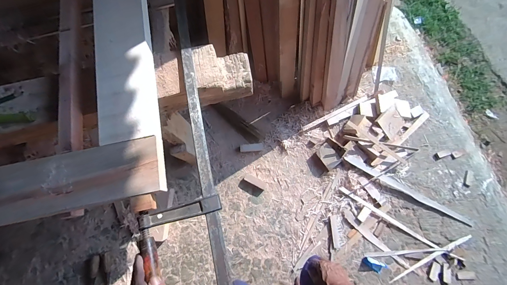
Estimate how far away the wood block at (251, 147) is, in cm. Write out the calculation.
Opposite edges: (239, 149), (263, 146)
Actual size ≈ 12.7 cm
Apparent size = √((263 - 239)² + (149 - 146)²) = 24 px
Focal length ≈ 240 px
Distance from the camera = focal length · actual size / apparent size = 240 · 12.7 / 24 = 127.0 cm
